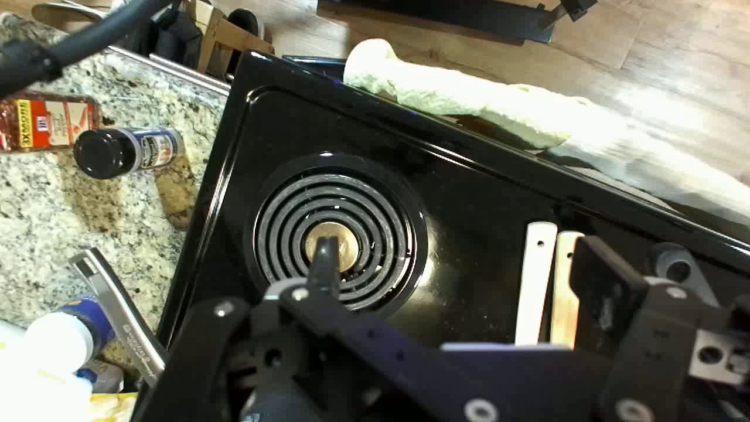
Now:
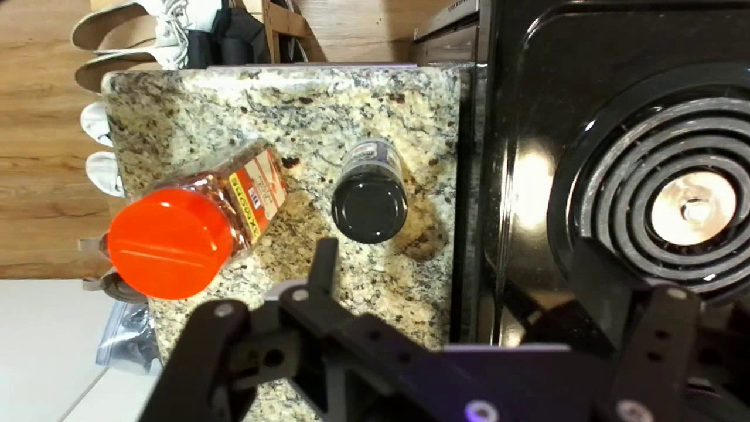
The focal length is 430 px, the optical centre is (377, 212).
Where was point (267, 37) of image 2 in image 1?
[203, 43]
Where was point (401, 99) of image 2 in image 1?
[196, 110]
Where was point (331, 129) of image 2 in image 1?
[143, 111]
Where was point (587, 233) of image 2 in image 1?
[262, 239]
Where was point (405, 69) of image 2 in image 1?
[209, 91]
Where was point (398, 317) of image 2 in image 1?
[149, 267]
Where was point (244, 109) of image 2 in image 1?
[88, 72]
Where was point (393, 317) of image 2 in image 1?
[145, 266]
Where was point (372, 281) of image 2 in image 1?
[138, 231]
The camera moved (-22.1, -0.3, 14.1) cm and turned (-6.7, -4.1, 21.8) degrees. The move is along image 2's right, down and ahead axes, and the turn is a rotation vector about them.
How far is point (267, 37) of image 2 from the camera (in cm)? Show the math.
In image 1: (203, 43)
Lens distortion: small
With the camera's turn undone = (203, 43) rotated by (6.7, 4.1, -21.8) degrees = (171, 63)
Disparity in x = 171 - 267 = -96 px
Pixels from centre = 171 - 377 = -206 px
Depth = (focal length × move right - pixels from centre × move ahead) / disparity = (430 × (-22.1) - (-206) × 14.1) / (-96) = (-9503 - (-2904.6)) / (-96) = -6598.4 / (-96) = 68.7 cm
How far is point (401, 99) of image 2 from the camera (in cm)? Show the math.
In image 1: (196, 110)
Lens distortion: small
With the camera's turn undone = (196, 110) rotated by (6.7, 4.1, -21.8) degrees = (193, 130)
Disparity in x = 193 - 401 = -208 px
Pixels from centre = 193 - 377 = -184 px
Depth = (focal length × move right - pixels from centre × move ahead) / disparity = (430 × (-22.1) - (-184) × 14.1) / (-208) = (-9503 - (-2594.4)) / (-208) = -6908.6 / (-208) = 33.2 cm
